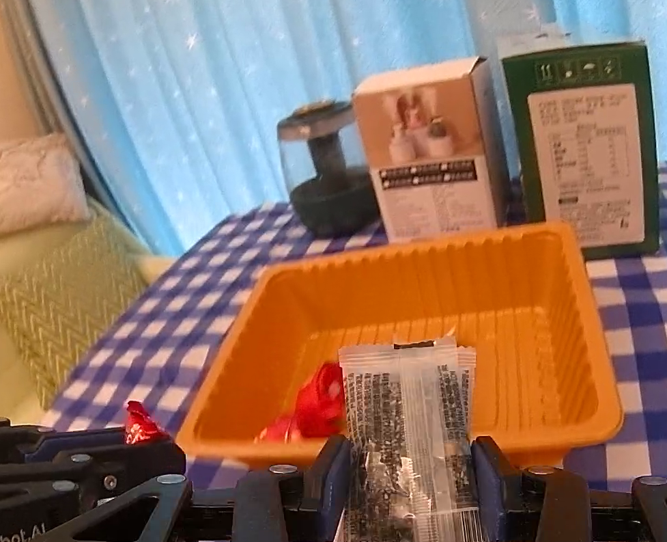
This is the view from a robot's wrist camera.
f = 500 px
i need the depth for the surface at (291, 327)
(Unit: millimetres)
464
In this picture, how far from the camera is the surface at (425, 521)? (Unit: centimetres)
11.9
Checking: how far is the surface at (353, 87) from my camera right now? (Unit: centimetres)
87.9
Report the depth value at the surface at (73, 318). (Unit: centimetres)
121.0
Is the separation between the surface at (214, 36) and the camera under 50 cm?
No.
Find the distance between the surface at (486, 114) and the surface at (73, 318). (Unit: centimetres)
112.7
